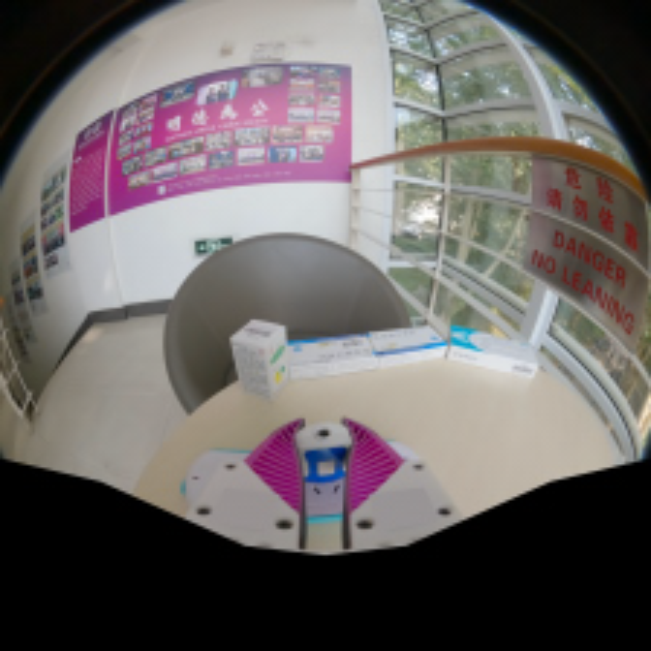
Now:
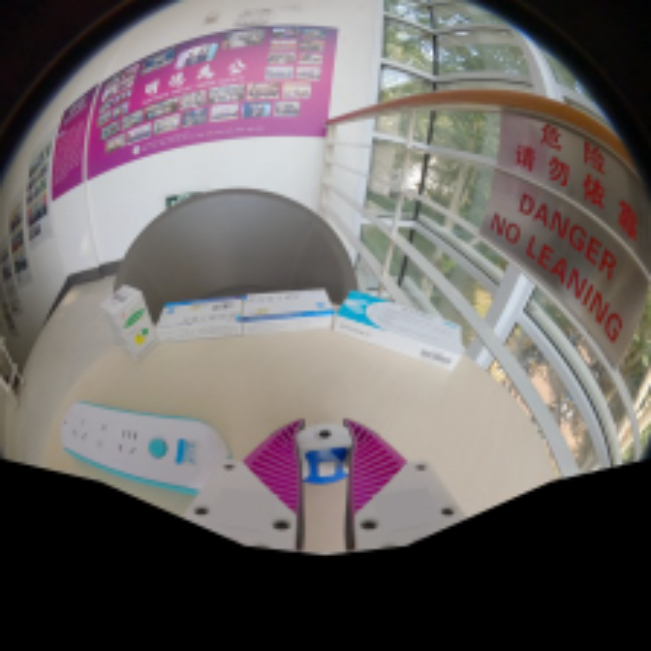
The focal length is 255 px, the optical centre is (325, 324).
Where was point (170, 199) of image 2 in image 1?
[199, 242]
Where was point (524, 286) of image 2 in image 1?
[547, 311]
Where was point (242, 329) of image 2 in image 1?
[378, 363]
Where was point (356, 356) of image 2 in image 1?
[471, 376]
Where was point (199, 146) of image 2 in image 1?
[227, 190]
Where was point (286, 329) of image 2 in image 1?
[412, 361]
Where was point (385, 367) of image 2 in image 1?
[492, 382]
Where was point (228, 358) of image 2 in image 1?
[375, 389]
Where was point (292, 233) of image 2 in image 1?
[345, 278]
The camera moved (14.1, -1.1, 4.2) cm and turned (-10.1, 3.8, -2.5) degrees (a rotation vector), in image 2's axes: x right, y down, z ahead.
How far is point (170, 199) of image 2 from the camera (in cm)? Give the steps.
Same point in image 1: (199, 242)
Lens distortion: too large to triangulate
Estimated depth ≈ 160.4 cm
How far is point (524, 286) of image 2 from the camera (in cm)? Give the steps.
Same point in image 1: (547, 311)
Lens distortion: too large to triangulate
Estimated depth ≈ 105.4 cm
